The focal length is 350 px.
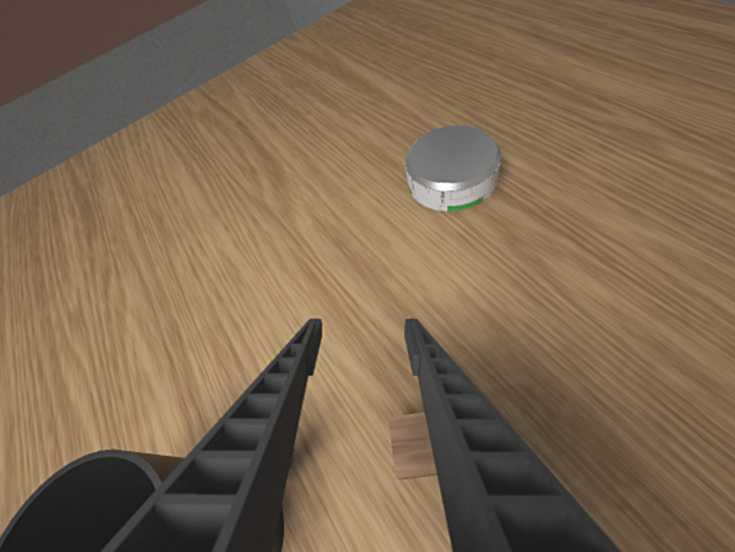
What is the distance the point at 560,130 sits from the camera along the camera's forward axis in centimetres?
34.8

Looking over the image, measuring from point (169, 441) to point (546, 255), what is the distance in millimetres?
328

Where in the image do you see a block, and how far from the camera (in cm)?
[412, 446], 19.9 cm

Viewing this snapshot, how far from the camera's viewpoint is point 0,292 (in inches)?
15.42

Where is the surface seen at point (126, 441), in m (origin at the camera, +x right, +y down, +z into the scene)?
(-0.188, 0.130, 0.268)

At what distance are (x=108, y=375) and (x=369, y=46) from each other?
1.736ft

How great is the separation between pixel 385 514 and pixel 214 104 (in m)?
0.56

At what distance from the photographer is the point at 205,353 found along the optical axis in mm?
296

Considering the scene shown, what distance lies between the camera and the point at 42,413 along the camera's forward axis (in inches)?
11.70

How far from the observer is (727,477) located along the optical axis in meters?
0.19

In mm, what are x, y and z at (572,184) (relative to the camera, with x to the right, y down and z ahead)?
(184, -81, 311)

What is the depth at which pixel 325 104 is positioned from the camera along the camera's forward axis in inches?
18.02

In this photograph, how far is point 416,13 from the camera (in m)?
0.54

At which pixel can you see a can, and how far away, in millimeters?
(453, 168), 302 millimeters

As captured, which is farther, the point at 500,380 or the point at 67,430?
the point at 67,430

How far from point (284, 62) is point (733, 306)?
60.1 cm

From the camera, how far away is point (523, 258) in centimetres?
28.2

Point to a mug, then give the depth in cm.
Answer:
(89, 507), 17.4 cm

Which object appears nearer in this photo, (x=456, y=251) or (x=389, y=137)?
(x=456, y=251)

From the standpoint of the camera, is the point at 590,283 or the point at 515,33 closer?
the point at 590,283
